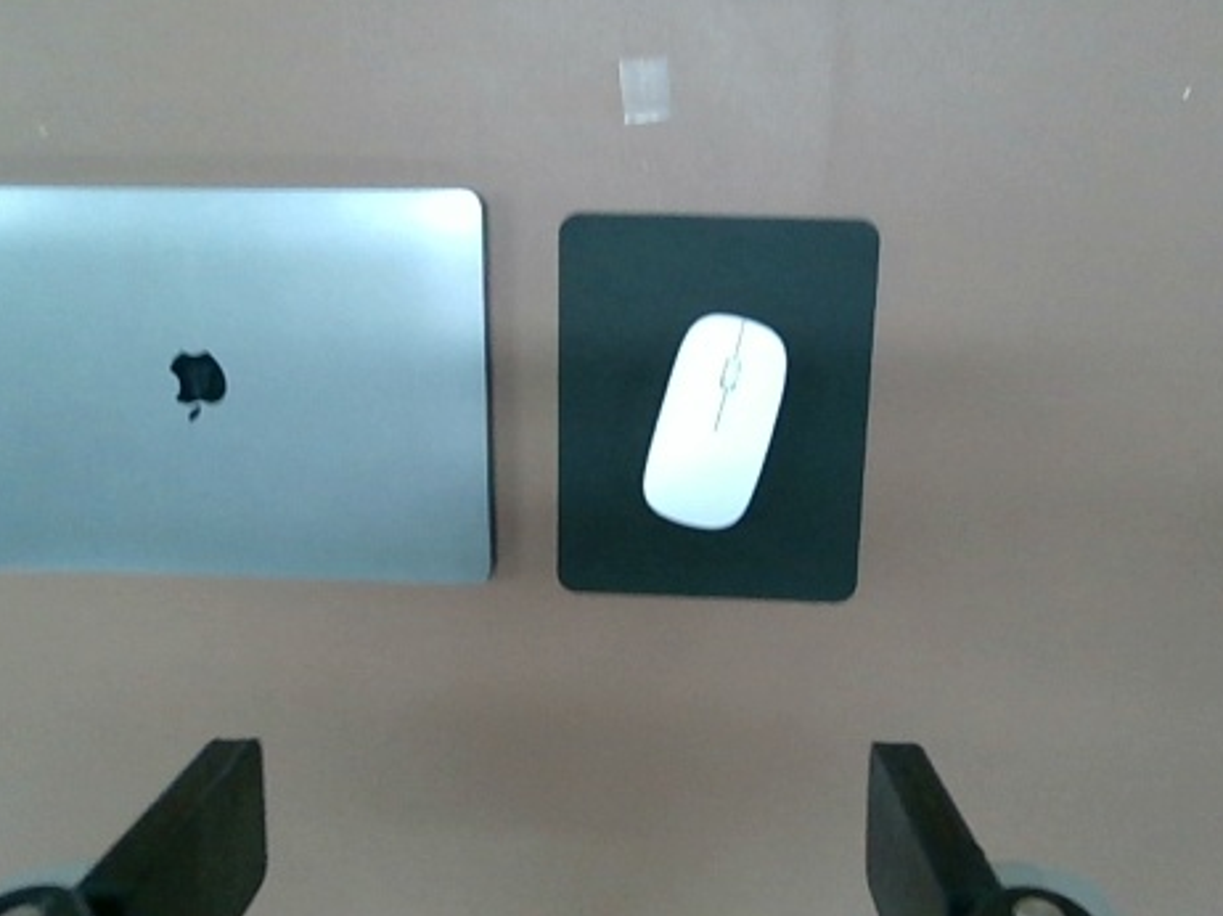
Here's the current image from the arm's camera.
**In the sentence 'the mouse at (716, 422) is ___ than the silver laptop at (191, 379)', which word makes the sentence false, smaller or bigger? Return JSON.**
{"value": "bigger"}

**Which would be less likely to stick out past the edges of a small coaster if placed on it, the silver laptop at (191, 379) or the mouse at (716, 422)? Return JSON.**
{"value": "the mouse"}

**If the mouse at (716, 422) is pushed straight away from the silver laptop at (191, 379), which way does the mouse at (716, 422) slide in the image, left or right? Return JSON.**
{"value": "right"}

**Which way would you flick the silver laptop at (191, 379), right or left from the camera's view, to widen its gap to the mouse at (716, 422)? Return JSON.**
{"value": "left"}

